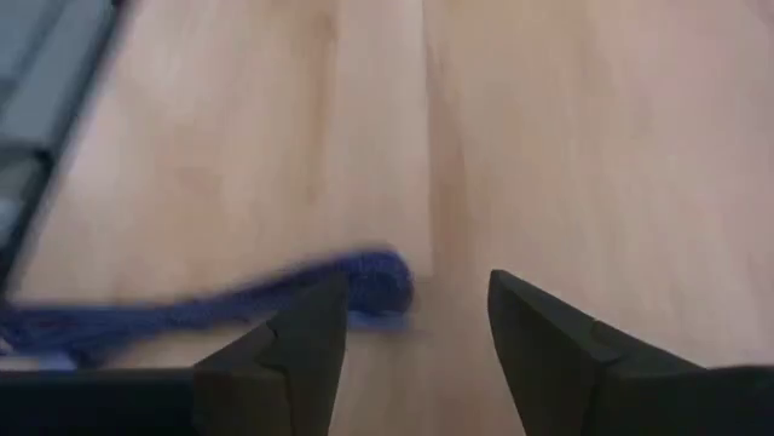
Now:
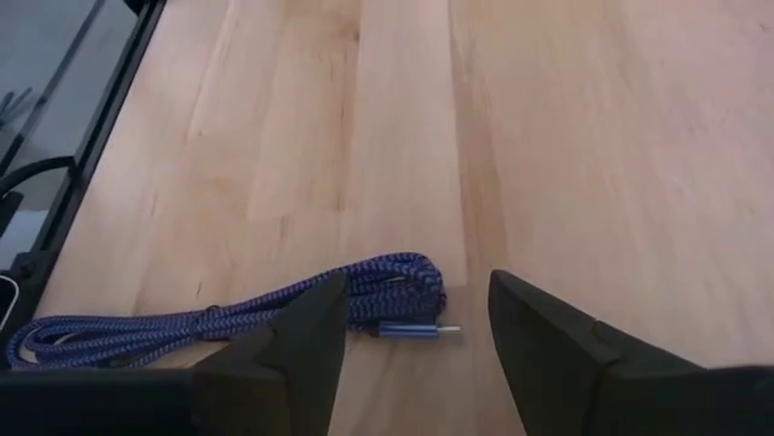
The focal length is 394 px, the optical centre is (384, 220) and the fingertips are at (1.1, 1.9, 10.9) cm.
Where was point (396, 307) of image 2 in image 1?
[371, 300]
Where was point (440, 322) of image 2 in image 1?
[408, 312]
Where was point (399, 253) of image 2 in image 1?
[379, 251]
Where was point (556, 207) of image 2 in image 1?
[519, 205]
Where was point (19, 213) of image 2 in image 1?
out of view
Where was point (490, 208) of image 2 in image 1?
[457, 205]
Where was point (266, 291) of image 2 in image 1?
[243, 282]
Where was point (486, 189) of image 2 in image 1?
[454, 187]
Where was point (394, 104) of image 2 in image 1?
[368, 105]
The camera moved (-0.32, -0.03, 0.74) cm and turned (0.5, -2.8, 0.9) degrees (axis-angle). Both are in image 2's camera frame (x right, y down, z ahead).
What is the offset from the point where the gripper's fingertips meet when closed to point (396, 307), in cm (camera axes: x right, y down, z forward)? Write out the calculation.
Match in image 1: (371, 300)
Lens distortion: small, but the shift is too small to rely on once the turn is undone
Depth by eye ~ 12.8 cm
Right of the camera = (x - centre x) * depth / focal length = (396 - 384) * 12.8 / 394 = 0.4 cm
Down from the camera = (y - centre y) * depth / focal length = (307 - 220) * 12.8 / 394 = 2.8 cm
Offset = (right, down, depth) - fingertips = (0.4, 2.8, 12.8) - (1.1, 1.9, 10.9) = (-0.7, 0.9, 1.9) cm
Is that point where the fingertips would close? maybe
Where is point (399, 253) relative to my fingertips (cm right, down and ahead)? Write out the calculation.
Match in image 1: (379, 251)
Lens distortion: small
Corrected for the turn = (379, 251) rotated by (-0.5, 2.8, -0.9) degrees = (399, 254)
Disparity in y = 254 - 253 = 1 px, too small to triangulate
Depth by eye ~ 13.4 cm
Right of the camera = (x - centre x) * depth / focal length = (399 - 384) * 13.4 / 394 = 0.5 cm
Down from the camera = (y - centre y) * depth / focal length = (253 - 220) * 13.4 / 394 = 1.1 cm
Offset = (right, down, depth) - fingertips = (0.5, 1.1, 13.4) - (1.1, 1.9, 10.9) = (-0.6, -0.8, 2.5) cm
Is that point where the fingertips would close? no
